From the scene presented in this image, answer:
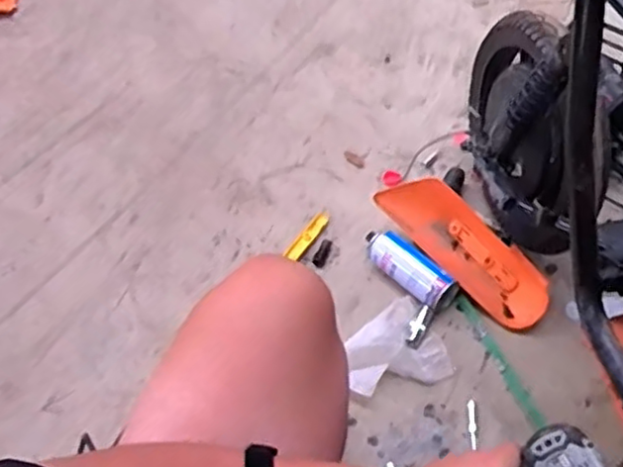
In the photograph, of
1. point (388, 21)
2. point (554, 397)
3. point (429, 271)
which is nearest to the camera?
point (554, 397)

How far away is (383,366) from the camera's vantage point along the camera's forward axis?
3.470 feet

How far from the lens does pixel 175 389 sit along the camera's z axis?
1.818 feet

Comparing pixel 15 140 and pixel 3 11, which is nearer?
pixel 15 140

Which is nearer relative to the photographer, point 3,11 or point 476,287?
point 476,287

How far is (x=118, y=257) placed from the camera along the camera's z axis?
4.219 feet

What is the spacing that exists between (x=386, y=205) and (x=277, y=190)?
0.818 ft

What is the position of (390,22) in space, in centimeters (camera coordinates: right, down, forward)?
(20.7, -55.1, 171.1)

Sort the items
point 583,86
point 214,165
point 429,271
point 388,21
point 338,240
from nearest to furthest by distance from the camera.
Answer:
point 583,86, point 429,271, point 338,240, point 214,165, point 388,21

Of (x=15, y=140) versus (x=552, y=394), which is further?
(x=15, y=140)

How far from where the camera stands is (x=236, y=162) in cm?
141.8

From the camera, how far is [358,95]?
4.987 feet

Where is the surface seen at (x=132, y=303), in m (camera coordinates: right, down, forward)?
(-0.318, 0.124, 1.226)

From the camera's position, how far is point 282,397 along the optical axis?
1.737 feet

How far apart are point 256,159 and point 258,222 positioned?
17.4cm

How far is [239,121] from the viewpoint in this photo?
4.902 feet

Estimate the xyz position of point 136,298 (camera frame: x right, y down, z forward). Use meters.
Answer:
(-0.313, 0.116, 1.233)

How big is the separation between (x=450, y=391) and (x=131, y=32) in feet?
3.79

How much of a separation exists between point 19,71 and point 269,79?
59.1cm

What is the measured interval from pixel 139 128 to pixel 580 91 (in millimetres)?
1083

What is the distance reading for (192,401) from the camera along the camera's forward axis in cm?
54.3

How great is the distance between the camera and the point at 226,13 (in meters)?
1.71

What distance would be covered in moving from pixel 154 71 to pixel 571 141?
112.1 cm
